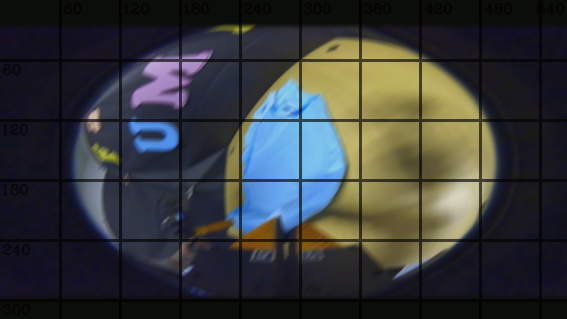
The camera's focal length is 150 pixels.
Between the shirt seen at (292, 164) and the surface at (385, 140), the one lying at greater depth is the shirt seen at (292, 164).
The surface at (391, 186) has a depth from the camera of 0.129 metres.
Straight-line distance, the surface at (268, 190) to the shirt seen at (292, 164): 0.112 metres.
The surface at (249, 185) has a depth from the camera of 0.464 metres.
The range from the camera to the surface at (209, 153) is 0.845 metres.
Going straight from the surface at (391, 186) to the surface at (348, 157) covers 0.080 metres.
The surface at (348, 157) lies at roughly 0.189 metres from the camera.
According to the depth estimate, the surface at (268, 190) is 0.347 metres from the camera.
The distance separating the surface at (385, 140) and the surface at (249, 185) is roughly 0.422 metres.
